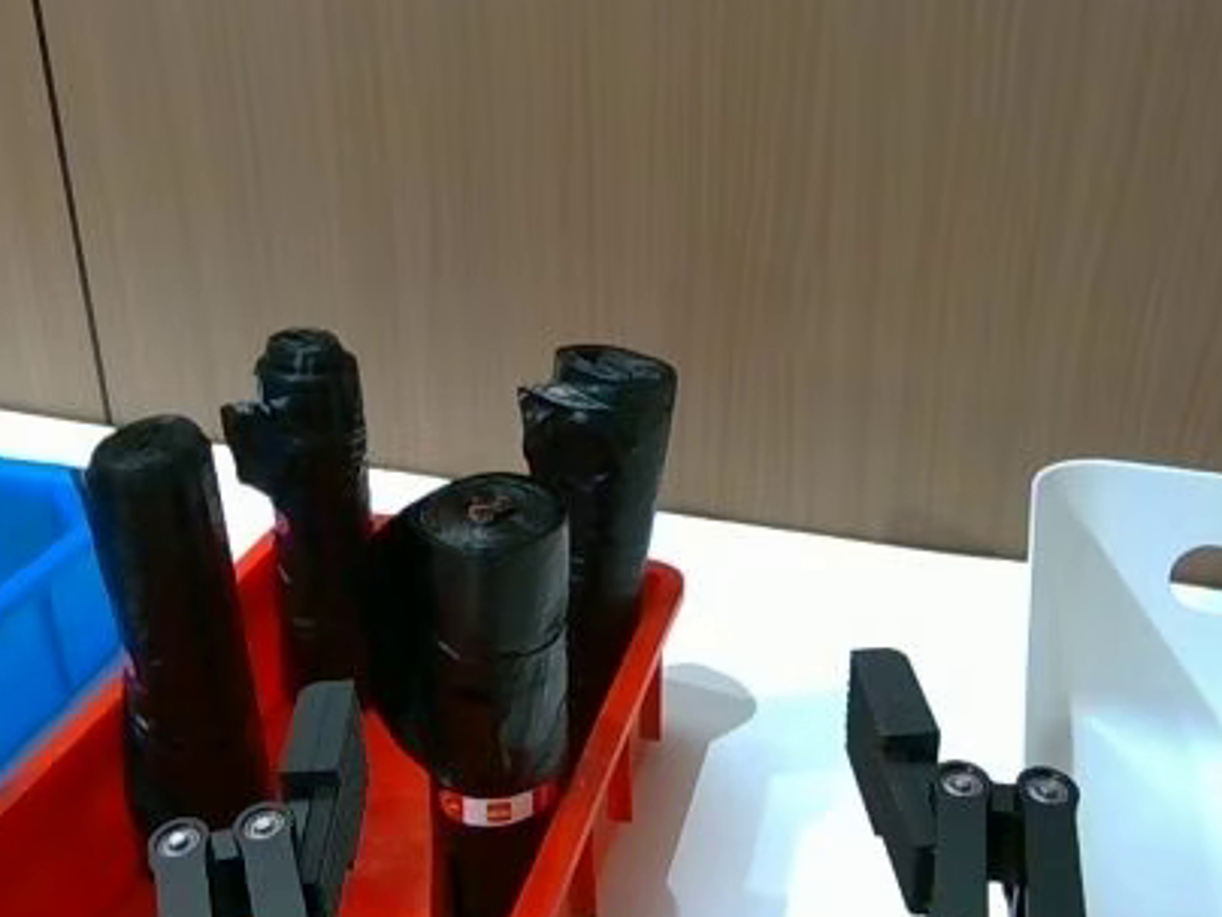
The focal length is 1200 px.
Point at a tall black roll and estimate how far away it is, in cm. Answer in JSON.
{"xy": [198, 764], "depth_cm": 39.4}
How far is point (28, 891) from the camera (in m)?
0.366
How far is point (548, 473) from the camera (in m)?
0.435
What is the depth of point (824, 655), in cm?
54.3
